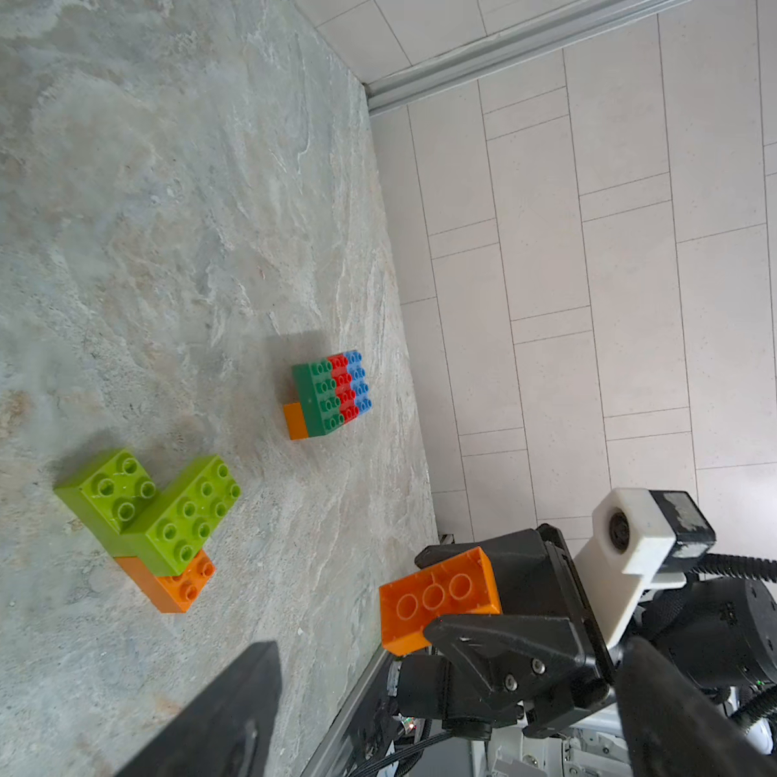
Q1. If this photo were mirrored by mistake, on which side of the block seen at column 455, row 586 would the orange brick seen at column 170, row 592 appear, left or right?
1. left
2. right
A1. 2

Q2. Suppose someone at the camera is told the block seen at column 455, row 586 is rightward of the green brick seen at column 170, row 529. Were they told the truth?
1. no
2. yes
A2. 2

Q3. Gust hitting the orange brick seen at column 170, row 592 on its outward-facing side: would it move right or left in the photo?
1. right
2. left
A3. 1

